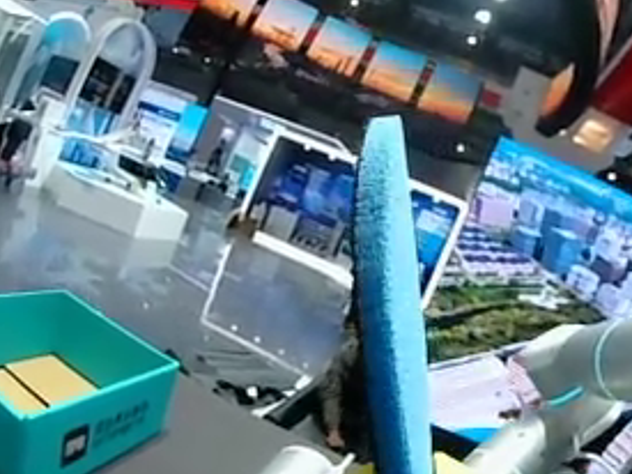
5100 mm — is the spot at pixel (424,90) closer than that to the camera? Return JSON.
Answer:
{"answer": false}
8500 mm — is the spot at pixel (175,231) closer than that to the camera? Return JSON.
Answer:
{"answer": true}
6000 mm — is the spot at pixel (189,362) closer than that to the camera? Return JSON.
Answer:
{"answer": true}
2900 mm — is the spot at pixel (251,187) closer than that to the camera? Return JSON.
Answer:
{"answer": false}
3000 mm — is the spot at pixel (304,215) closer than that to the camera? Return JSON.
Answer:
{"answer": false}
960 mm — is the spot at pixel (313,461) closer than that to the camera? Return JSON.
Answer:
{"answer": true}
